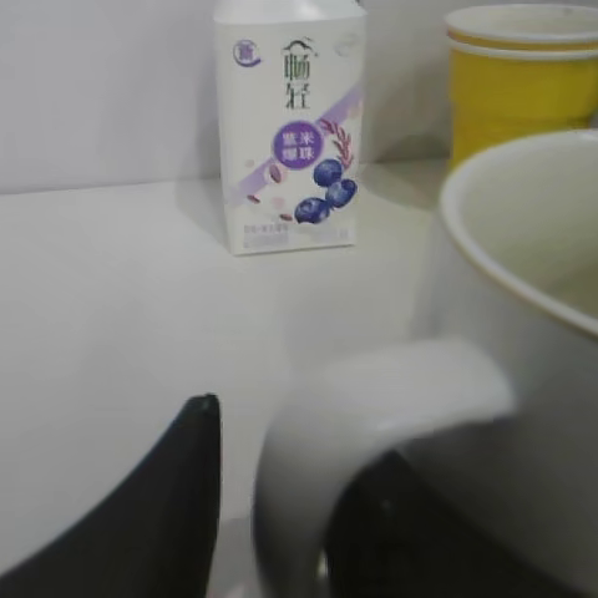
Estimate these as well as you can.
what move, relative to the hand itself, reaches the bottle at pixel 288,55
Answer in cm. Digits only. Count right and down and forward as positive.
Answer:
(0.9, -6.8, 13.4)
